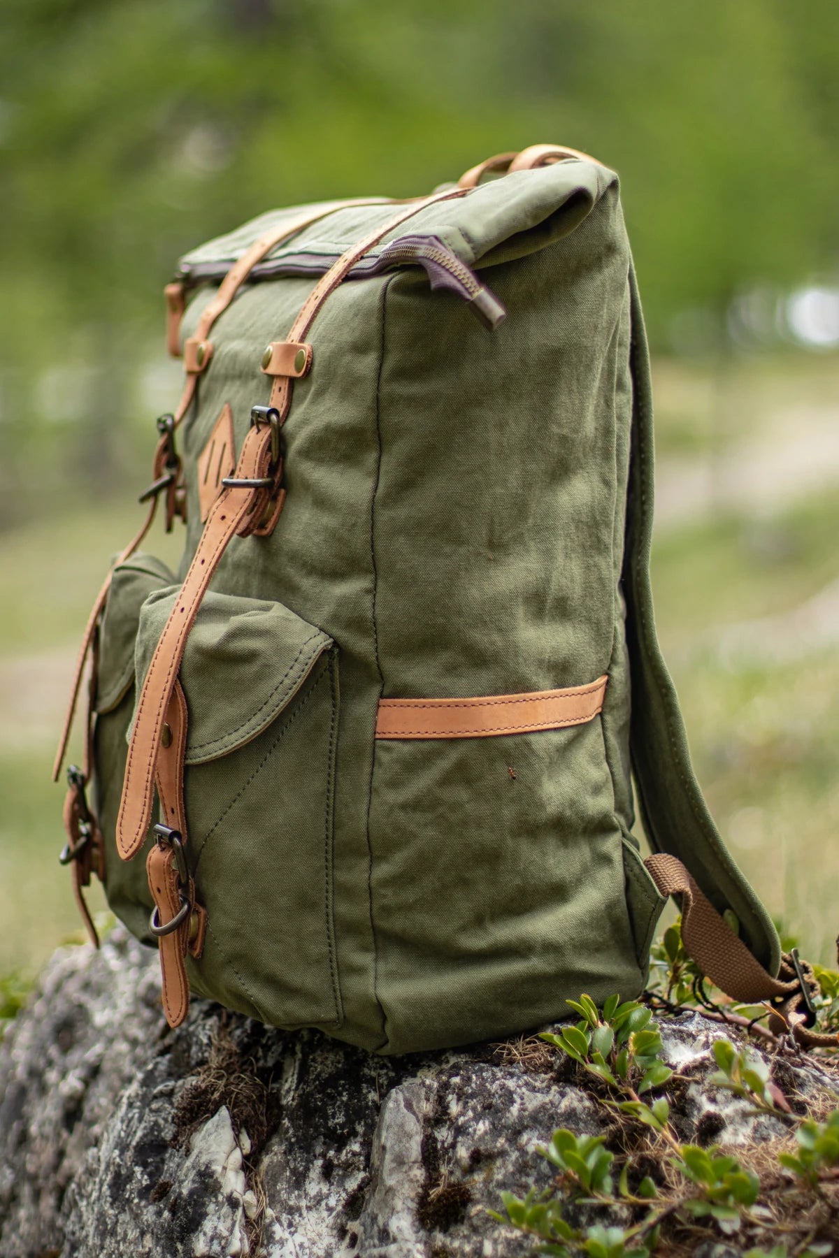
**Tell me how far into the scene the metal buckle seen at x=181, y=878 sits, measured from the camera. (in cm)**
86.1

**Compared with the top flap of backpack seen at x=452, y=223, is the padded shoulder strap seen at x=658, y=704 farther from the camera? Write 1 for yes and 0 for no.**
1

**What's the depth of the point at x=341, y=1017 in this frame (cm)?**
84.0

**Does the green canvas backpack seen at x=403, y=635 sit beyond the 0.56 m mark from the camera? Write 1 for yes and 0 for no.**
1

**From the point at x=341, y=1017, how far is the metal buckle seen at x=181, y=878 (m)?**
0.111

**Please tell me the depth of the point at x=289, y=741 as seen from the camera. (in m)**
0.836

